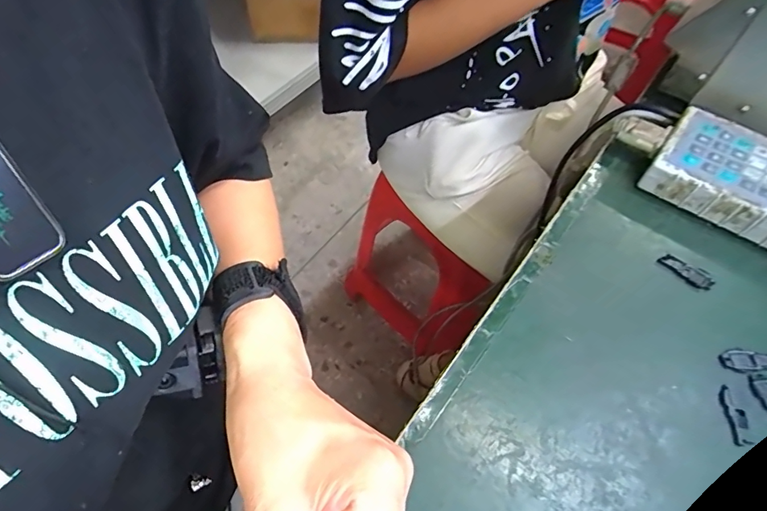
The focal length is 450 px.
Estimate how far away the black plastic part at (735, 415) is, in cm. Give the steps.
Edge pixels: (724, 384), (746, 446)
Real size: about 4.2 cm
Apparent size = sqrt((746 - 724)^2 + (446 - 384)^2) = 66 px
Depth = focal length * real size / apparent size = 450 * 4.2 / 66 = 28.6 cm
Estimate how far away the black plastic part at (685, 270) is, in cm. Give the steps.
Edge pixels: (661, 256), (711, 287)
Real size: about 4.6 cm
Apparent size = sqrt((711 - 661)^2 + (287 - 256)^2) = 59 px
Depth = focal length * real size / apparent size = 450 * 4.6 / 59 = 35.1 cm
